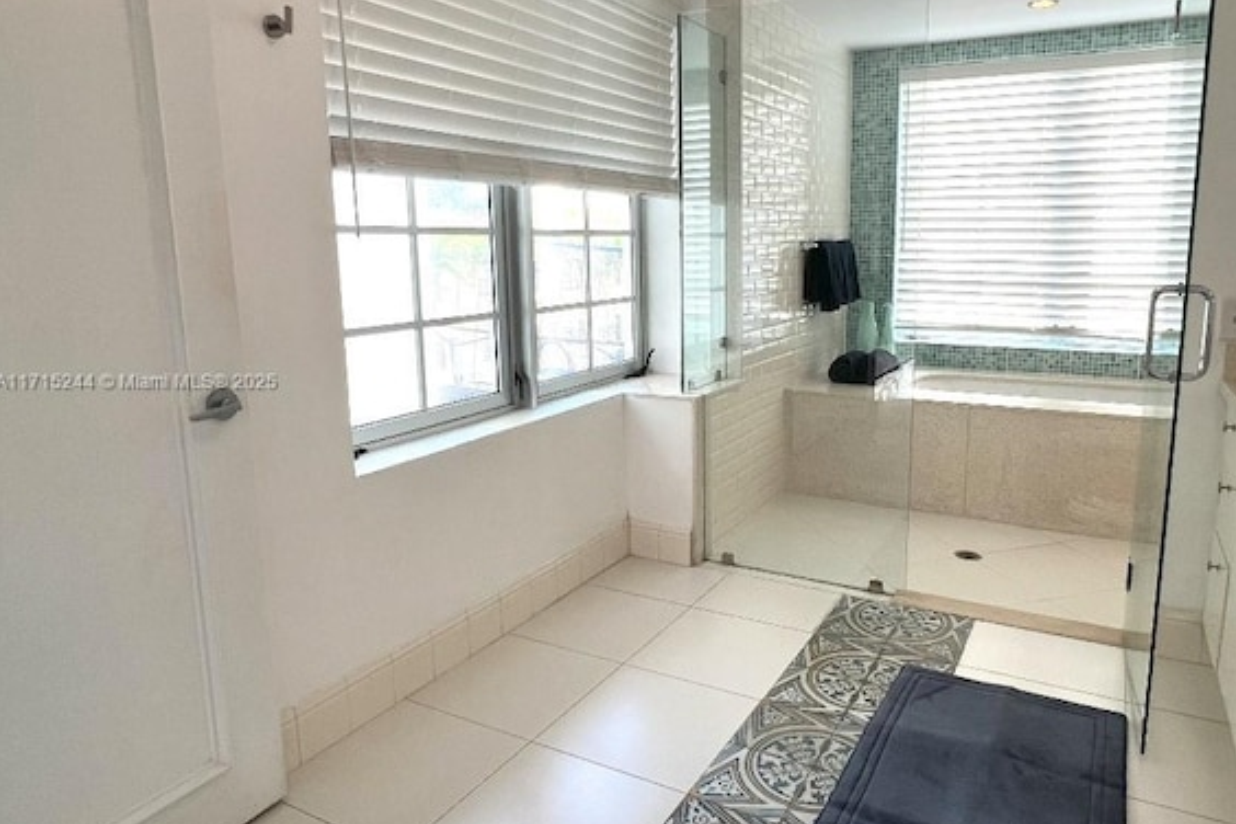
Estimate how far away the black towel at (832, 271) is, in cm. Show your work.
Edge pixels: (832, 239), (832, 312)
True size: about 29.7 cm
Size in the image = 312 - 239 = 73 px
Focal length: about 840 px
Depth = focal length * true size / size in the image = 840 * 29.7 / 73 = 341.8 cm
